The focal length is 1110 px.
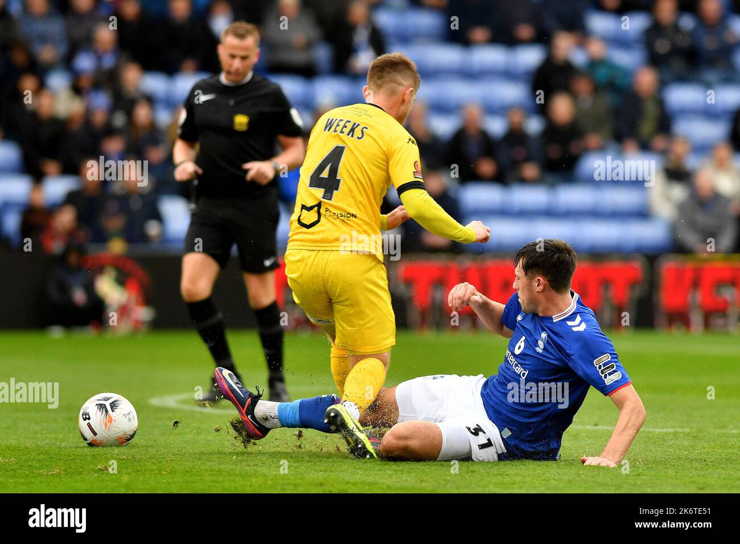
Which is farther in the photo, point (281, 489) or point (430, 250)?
point (430, 250)

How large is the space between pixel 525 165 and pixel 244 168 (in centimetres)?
968

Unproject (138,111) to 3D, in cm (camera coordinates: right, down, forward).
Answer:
(-317, -219, 1513)

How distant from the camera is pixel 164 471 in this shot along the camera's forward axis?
4898 mm

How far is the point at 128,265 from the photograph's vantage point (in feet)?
46.4

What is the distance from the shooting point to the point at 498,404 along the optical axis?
17.2 ft

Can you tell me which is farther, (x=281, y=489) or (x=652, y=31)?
(x=652, y=31)

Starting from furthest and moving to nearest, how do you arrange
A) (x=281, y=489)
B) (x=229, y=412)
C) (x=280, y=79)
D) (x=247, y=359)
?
(x=280, y=79) → (x=247, y=359) → (x=229, y=412) → (x=281, y=489)

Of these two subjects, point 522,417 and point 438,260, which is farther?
point 438,260

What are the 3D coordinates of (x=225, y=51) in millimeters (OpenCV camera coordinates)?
(-1007, -1533, 7695)

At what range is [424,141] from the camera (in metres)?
15.6

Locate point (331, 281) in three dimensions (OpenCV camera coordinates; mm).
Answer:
(-190, 46, 5473)

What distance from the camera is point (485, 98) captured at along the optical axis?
18109mm

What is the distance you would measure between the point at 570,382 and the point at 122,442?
2.31m

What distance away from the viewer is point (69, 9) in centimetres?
1691

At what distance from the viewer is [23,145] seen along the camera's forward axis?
15375mm

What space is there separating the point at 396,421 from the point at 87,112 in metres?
11.0

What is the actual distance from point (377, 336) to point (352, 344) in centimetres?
14

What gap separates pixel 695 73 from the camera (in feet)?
63.3

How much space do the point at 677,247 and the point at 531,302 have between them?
466 inches

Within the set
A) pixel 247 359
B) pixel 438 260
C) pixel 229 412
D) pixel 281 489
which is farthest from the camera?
pixel 438 260

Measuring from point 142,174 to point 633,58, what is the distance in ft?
29.5

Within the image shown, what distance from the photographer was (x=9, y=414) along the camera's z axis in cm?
720
